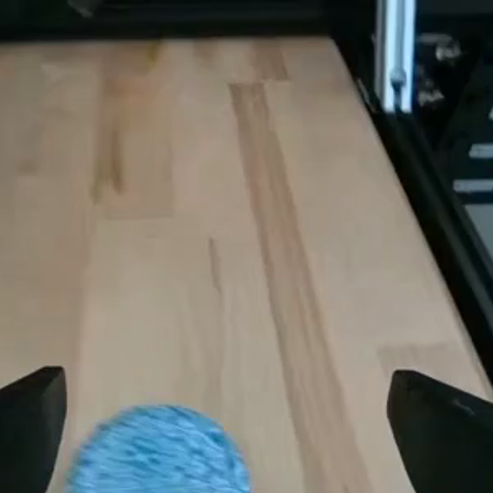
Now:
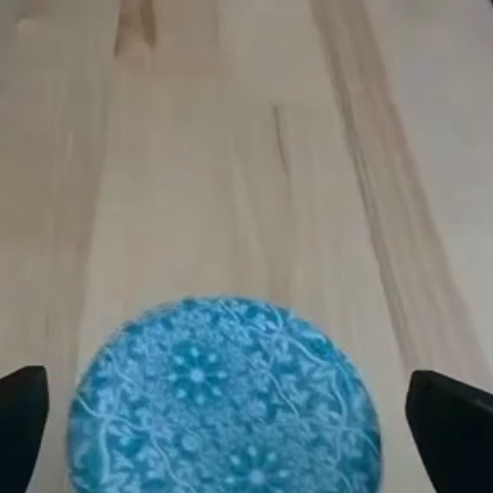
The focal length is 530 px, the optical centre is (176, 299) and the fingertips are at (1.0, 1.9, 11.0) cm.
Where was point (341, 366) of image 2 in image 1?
[230, 449]
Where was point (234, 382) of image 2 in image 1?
[163, 461]
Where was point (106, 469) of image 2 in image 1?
out of view
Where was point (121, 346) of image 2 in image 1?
[96, 440]
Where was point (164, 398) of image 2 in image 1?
[122, 472]
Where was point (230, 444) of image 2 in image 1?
out of view
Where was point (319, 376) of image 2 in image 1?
[215, 456]
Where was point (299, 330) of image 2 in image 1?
[207, 426]
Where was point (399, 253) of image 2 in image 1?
[297, 354]
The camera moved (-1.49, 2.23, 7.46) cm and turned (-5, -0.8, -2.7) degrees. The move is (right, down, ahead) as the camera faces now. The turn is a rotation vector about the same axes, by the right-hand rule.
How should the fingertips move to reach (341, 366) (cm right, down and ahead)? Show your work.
In image 1: (230, 449)
Lens distortion: small
Corrected for the turn = (230, 449) rotated by (5, 0.8, 2.7) degrees = (230, 403)
Disparity in x = 230 - 341 = -111 px
Pixels from centre = 230 - 176 = 54 px
Depth = (focal length × move right - pixels from centre × move ahead) / disparity = (530 × (-1.49) - 54 × 7.46) / (-111) = (-789.7 - 402.84) / (-111) = -1192.54 / (-111) = 10.7 cm
Right of the camera = (x - centre x) × depth / focal length = (341 - 176) × 10.7 / 530 = 3.3 cm
Down from the camera = (y - centre y) × depth / focal length = (366 - 299) × 10.7 / 530 = 1.4 cm
From the fingertips = (right, down, depth) - fingertips = (3.3, 1.4, 10.7) - (1.0, 1.9, 11.0) = (2.3, -0.5, -0.3) cm
Between the fingers? maybe
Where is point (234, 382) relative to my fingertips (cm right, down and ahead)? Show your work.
In image 1: (163, 461)
Lens distortion: small
Corrected for the turn = (163, 461) rotated by (5, 0.8, 2.7) degrees = (164, 411)
Disparity in x = 164 - 234 = -70 px
Pixels from centre = 164 - 176 = -12 px
Depth = (focal length × move right - pixels from centre × move ahead) / disparity = (530 × (-1.49) - (-12) × 7.46) / (-70) = (-789.7 - (-89.52)) / (-70) = -700.18 / (-70) = 10.0 cm
Right of the camera = (x - centre x) × depth / focal length = (234 - 176) × 10.0 / 530 = 1.1 cm
Down from the camera = (y - centre y) × depth / focal length = (382 - 299) × 10.0 / 530 = 1.6 cm
From the fingertips = (right, down, depth) - fingertips = (1.1, 1.6, 10.0) - (1.0, 1.9, 11.0) = (0.1, -0.3, -1.0) cm
Between the fingers? yes
